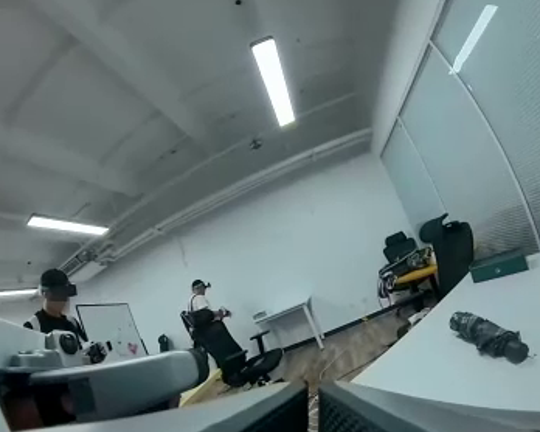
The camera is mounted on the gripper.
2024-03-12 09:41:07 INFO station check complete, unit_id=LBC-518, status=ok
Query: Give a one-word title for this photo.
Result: Workspace
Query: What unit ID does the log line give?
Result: LBC-518
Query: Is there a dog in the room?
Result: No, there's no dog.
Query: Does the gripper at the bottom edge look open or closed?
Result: Open, with a narrow gap
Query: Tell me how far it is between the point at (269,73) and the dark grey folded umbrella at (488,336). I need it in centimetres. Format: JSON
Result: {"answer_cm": 232}
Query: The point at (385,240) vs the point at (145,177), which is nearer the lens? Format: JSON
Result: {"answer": "point at (385,240)"}
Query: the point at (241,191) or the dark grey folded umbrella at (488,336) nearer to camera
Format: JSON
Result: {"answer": "dark grey folded umbrella at (488,336)"}
